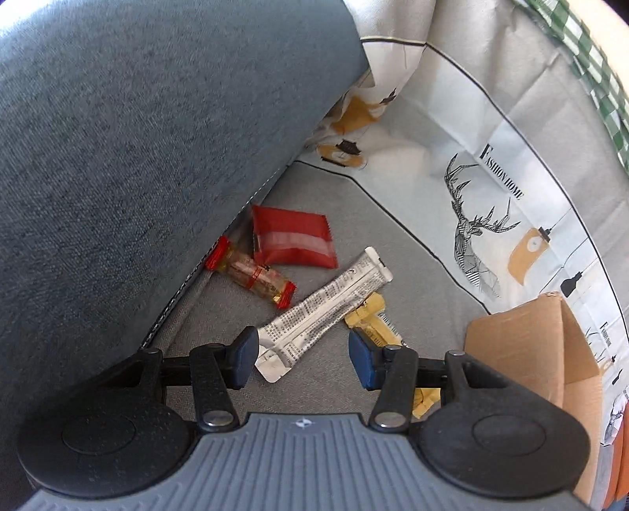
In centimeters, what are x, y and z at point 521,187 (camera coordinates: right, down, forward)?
(36.6, -12.8, 38.5)

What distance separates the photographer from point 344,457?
0.159ft

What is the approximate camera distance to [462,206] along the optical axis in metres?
0.42

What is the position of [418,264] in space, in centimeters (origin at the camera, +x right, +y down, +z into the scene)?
(12.7, 0.2, 31.4)

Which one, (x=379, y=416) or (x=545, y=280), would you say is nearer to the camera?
(x=379, y=416)

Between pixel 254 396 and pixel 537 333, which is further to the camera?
pixel 537 333

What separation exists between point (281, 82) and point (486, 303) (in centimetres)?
38.1

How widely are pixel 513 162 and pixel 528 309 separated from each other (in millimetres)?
261

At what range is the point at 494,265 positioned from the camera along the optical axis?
41.5 cm

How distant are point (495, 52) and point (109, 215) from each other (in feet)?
1.54

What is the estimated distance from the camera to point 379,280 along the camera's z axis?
0.27 metres

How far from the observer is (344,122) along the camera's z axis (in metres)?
0.36

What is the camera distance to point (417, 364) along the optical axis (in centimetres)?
8.6

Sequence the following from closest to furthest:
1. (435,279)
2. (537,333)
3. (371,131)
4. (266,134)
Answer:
(266,134) → (537,333) → (435,279) → (371,131)

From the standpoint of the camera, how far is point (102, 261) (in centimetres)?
6.8

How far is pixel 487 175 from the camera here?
0.39m

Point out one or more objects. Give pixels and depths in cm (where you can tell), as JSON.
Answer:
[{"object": "red packet", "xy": [293, 242], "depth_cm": 23.1}, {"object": "red-ended clear bar", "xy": [251, 272]}, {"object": "yellow bar", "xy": [374, 318], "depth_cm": 23.9}, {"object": "silver printed stick pack", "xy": [324, 310], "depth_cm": 23.0}, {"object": "blue-grey cushion", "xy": [137, 157], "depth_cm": 7.3}]

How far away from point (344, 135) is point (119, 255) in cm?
35.6
